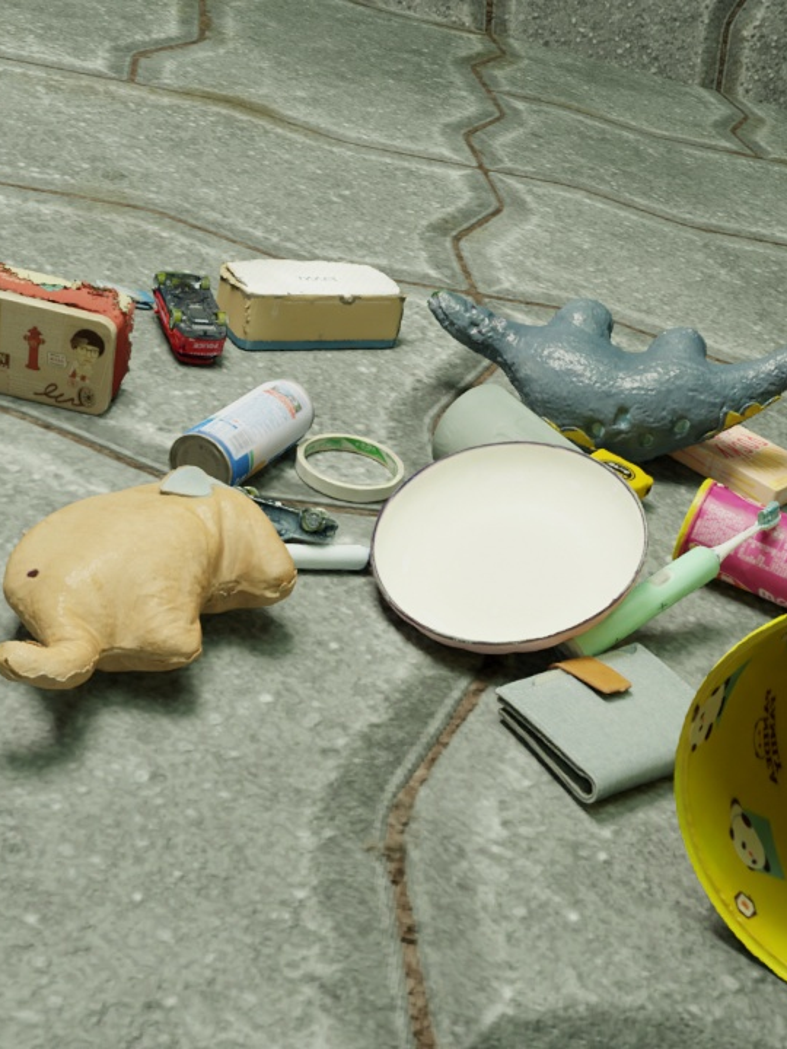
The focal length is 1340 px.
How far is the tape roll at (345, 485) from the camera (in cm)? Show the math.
Edges: (295, 458), (404, 476)
Real span parallel to the image plane ≈ 8.7 cm
Span in the image = √((404 - 295)² + (476 - 458)²) = 110 px
Depth = focal length · real span / span in the image = 1340 · 8.7 / 110 = 106.0 cm
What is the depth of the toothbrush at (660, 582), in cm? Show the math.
Edges: (570, 654), (780, 508)
Real span parallel to the image plane ≈ 18.1 cm
Span in the image = √((780 - 570)² + (654 - 508)²) = 256 px
Depth = focal length · real span / span in the image = 1340 · 18.1 / 256 = 94.7 cm
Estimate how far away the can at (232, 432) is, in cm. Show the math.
Edges: (169, 468), (302, 386)
Real span parallel to the image plane ≈ 11.8 cm
Span in the image = √((302 - 169)² + (468 - 386)²) = 156 px
Depth = focal length · real span / span in the image = 1340 · 11.8 / 156 = 101.4 cm
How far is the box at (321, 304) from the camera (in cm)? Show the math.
Edges: (217, 303), (403, 303)
Real span parallel to the image plane ≈ 17.5 cm
Span in the image = 403 - 217 = 186 px
Depth = focal length · real span / span in the image = 1340 · 17.5 / 186 = 126.1 cm
